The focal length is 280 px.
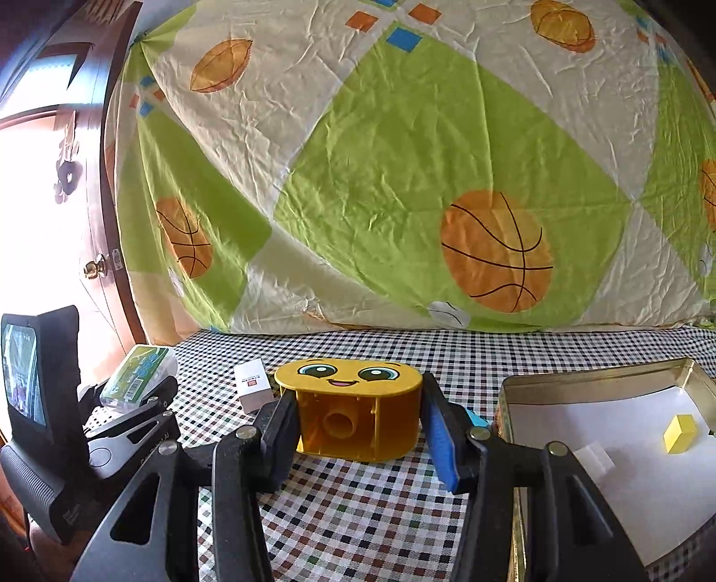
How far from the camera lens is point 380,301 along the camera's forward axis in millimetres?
408

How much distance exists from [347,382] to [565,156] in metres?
0.375

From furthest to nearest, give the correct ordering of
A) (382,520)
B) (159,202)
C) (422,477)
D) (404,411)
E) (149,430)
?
(159,202), (422,477), (382,520), (149,430), (404,411)

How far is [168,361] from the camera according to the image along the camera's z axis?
7.49 inches

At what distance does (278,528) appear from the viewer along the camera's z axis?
5.87 inches

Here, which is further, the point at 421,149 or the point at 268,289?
the point at 268,289

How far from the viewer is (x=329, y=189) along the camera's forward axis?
1.100 feet

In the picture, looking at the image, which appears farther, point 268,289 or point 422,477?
point 268,289

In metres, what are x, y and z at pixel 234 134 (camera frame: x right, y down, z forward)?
(-0.195, -0.266, 0.327)

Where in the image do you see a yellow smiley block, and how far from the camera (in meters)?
(354,408), 0.097 meters

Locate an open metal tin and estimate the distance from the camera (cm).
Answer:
[582,381], 19.4 cm

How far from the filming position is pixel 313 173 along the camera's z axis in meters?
0.330

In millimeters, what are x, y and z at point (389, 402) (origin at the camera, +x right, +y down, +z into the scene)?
(10, 33, 93)

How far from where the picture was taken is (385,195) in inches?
12.72

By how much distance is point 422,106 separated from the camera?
0.267m

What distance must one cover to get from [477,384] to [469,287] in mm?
125

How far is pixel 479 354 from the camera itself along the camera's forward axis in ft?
1.116

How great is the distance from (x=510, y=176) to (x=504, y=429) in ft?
0.925

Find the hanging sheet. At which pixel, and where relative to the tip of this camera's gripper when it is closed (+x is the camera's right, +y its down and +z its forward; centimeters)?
(403,179), offset (5.0, -19.4, 18.0)

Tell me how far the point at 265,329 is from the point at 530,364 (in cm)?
41.6
